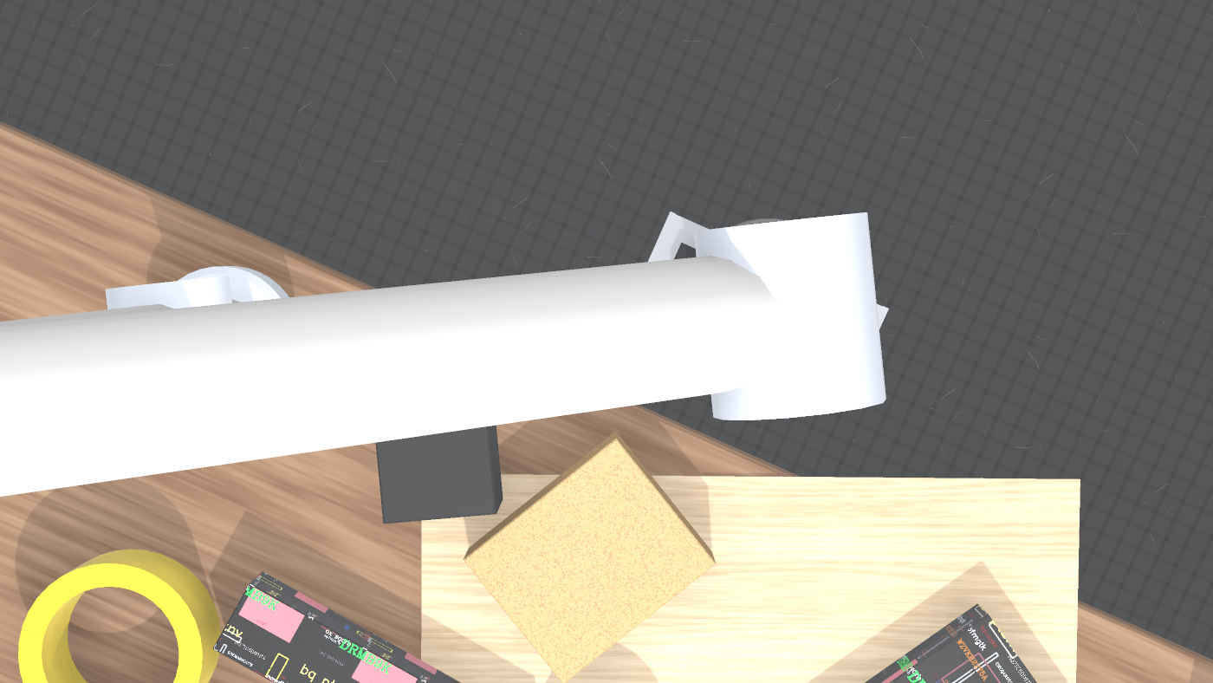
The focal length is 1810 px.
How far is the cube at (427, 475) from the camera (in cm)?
98.0
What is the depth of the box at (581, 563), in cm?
100.1
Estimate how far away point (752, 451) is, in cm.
190.7
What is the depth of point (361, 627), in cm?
104.4
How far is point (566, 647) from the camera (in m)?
1.004
